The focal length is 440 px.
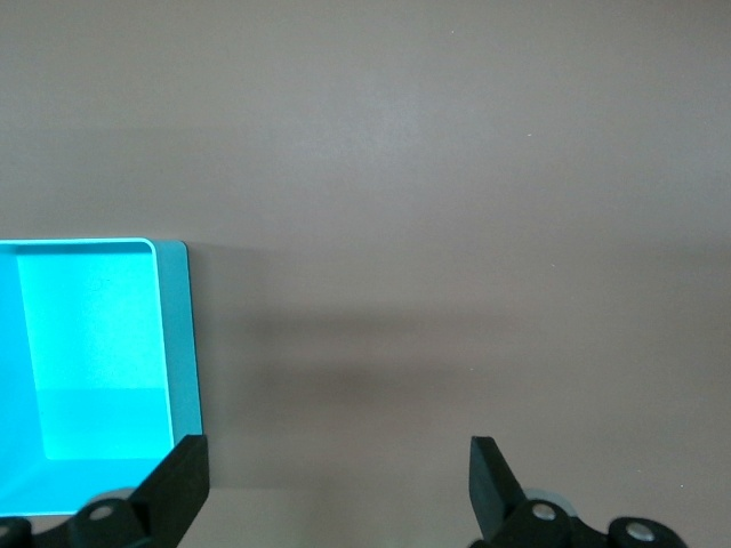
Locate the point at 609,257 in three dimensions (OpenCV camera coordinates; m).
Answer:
(0.307, -0.027, 0.562)

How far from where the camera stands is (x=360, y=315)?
57.6cm

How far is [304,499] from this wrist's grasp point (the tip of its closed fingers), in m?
0.526

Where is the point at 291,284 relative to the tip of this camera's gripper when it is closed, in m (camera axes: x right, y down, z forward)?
(-0.089, -0.055, 0.405)

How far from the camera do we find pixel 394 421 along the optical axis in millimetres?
600

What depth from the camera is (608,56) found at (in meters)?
0.522

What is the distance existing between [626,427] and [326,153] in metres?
0.543

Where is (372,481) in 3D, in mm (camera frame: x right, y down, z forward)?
(5, 282, 615)

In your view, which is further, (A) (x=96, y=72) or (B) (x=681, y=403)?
(B) (x=681, y=403)

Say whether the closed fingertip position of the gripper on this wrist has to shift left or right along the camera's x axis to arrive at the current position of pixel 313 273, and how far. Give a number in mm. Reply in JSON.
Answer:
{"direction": "left", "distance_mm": 61}

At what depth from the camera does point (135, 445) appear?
601 millimetres

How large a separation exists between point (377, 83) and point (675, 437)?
0.615 m

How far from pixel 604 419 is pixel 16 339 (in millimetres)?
779

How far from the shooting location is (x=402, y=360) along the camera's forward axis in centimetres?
58.6

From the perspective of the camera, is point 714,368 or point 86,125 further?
point 714,368

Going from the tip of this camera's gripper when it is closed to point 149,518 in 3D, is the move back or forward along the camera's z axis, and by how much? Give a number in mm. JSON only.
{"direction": "back", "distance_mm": 52}

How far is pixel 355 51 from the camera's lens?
20.58 inches

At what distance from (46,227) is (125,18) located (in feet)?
0.901

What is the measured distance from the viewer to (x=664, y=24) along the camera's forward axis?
517mm

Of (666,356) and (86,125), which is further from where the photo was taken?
(666,356)

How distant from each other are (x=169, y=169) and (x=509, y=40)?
44.0 cm

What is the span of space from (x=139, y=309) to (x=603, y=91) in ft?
2.105

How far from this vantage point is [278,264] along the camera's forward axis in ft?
1.855

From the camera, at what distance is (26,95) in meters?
0.533

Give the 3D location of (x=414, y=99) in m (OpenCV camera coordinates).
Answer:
(0.054, -0.216, 0.532)
